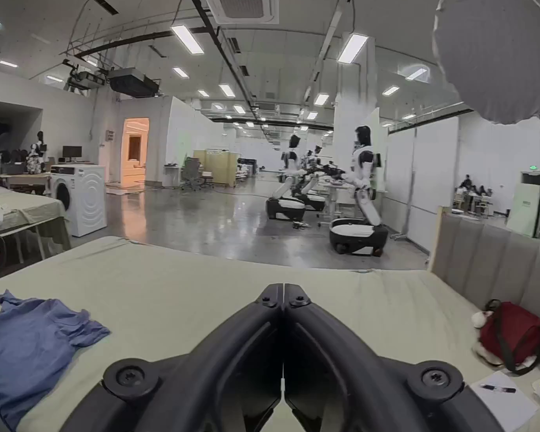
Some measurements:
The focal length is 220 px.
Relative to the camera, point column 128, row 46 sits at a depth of 16.9 ft.
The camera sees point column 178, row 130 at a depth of 22.2 ft.
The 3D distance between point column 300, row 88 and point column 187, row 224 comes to 22.8 ft.
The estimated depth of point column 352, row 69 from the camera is 16.7 ft.
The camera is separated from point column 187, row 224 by 11.2 ft.
